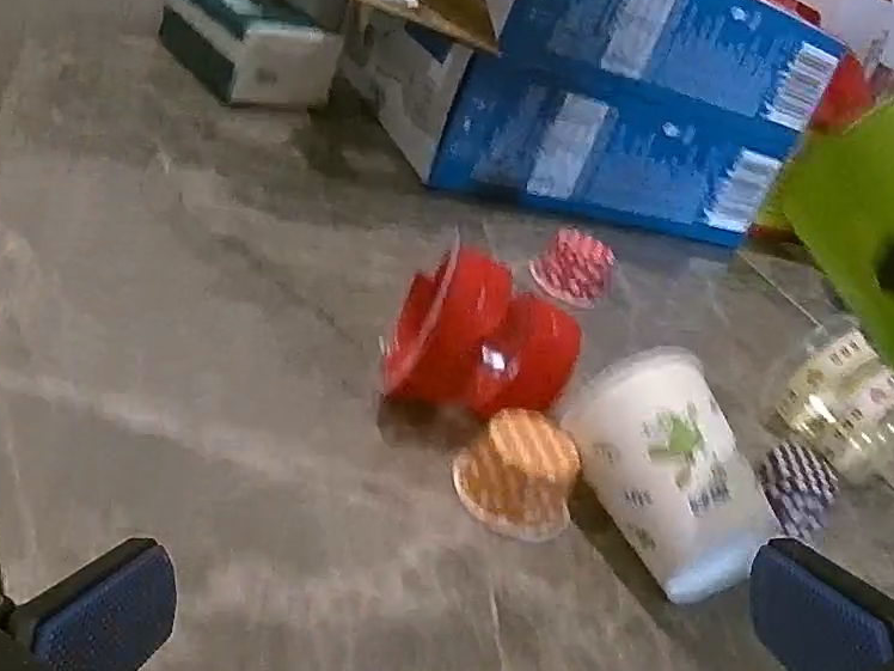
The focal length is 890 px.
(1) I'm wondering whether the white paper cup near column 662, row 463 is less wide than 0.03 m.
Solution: No.
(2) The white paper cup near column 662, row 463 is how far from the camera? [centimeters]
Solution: The depth is 32.2 cm.
